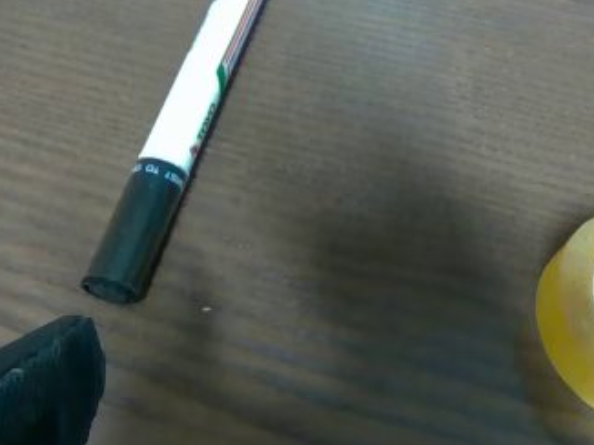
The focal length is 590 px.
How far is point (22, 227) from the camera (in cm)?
17.0
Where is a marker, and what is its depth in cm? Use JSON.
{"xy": [122, 267], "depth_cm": 15.6}
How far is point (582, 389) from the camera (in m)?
0.15
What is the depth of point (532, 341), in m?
0.17
